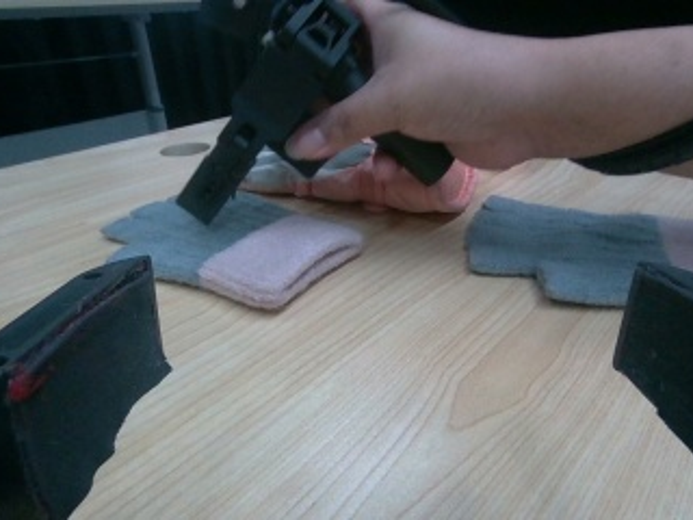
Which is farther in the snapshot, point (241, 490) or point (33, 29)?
point (33, 29)

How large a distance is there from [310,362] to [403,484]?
0.215ft

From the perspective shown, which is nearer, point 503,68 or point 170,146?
point 503,68

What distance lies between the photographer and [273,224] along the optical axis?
0.953 feet

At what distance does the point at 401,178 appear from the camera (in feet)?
0.976

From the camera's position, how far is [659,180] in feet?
1.213

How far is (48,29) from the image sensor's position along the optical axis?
132.1 centimetres

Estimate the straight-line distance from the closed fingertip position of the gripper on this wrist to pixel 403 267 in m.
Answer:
0.152

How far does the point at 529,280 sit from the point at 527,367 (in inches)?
2.72

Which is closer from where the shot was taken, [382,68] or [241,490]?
[241,490]

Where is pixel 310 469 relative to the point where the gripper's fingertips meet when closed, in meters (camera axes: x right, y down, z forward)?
(-0.021, 0.061, 0.040)

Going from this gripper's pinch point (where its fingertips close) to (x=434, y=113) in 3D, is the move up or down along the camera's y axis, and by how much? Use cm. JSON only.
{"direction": "up", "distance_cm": 7.8}

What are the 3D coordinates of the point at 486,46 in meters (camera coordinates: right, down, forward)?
(0.065, -0.100, 0.219)

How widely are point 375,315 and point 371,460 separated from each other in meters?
0.081

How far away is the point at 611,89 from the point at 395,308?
0.138 meters

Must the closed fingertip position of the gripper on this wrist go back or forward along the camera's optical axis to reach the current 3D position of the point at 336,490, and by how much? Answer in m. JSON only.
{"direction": "forward", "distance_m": 0.032}

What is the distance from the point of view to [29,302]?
0.240 meters

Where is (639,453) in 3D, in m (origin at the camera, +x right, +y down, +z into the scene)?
(0.098, 0.064, 0.155)

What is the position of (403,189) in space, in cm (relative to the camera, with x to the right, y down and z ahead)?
(3.6, -4.5, 29.9)

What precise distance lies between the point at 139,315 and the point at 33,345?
2.5cm

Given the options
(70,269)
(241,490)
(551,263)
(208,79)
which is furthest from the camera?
(208,79)

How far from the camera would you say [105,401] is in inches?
2.99

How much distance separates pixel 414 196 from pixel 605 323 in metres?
0.131

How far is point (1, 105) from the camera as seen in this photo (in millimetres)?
1298

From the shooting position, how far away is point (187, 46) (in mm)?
1685

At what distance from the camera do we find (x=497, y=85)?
0.711ft

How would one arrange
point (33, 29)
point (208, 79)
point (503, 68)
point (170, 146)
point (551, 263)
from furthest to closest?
point (208, 79), point (33, 29), point (170, 146), point (551, 263), point (503, 68)
